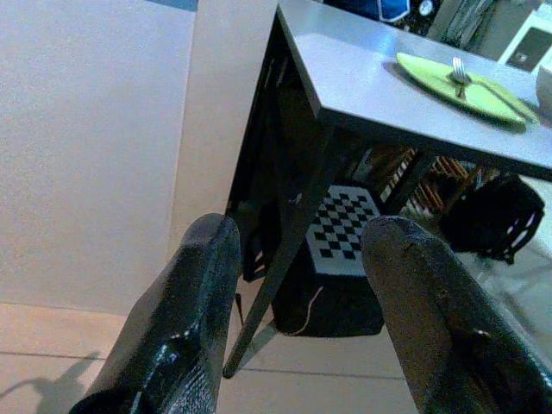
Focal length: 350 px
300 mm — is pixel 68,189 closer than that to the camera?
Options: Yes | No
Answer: No
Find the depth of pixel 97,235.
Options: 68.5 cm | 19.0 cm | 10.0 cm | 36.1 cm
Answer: 68.5 cm
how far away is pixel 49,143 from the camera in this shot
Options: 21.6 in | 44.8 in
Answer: 21.6 in
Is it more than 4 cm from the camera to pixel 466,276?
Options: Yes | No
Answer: Yes
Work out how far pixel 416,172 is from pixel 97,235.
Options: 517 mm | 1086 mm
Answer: 1086 mm
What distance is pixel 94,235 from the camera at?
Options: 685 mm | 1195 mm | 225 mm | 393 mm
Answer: 685 mm
